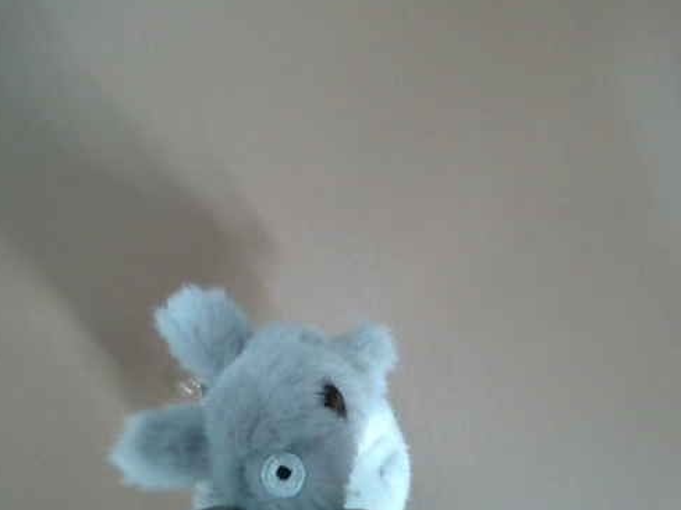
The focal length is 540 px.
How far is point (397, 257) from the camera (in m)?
0.281
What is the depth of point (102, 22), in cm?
22.0
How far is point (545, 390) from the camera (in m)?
0.329
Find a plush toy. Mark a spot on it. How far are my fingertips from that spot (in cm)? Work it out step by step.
Where the fingertips would meet: at (295, 508), depth ≈ 16.4 cm
Plush toy: at (291, 441), depth ≈ 12.3 cm
Ahead = object depth − fingertip depth = 12.3 − 16.4 = -4.1 cm
Right of the fingertips ≈ 0.2 cm
Down from the fingertips ≈ -3.1 cm
Total distance = √(ahead² + right² + down²) = √((-4.1)² + 0.2² + (-3.1)²) = 5.1 cm
